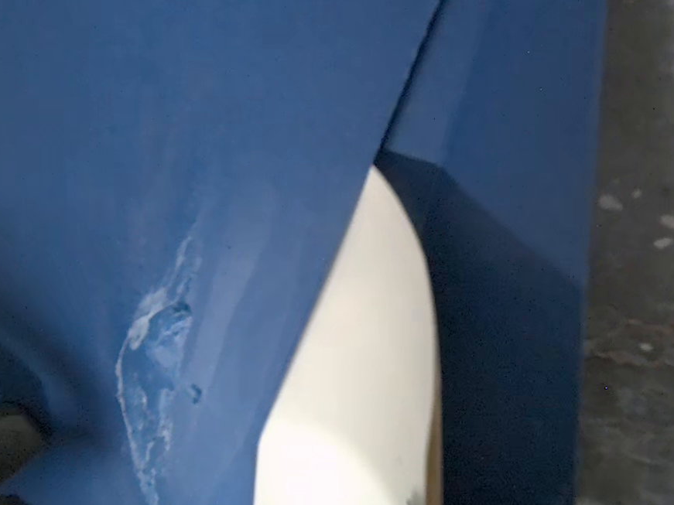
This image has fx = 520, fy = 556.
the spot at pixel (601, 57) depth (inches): 3.0
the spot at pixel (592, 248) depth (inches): 3.4
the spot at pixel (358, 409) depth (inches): 4.1
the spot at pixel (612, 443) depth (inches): 3.6
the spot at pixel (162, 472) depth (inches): 5.4
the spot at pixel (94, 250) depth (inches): 5.1
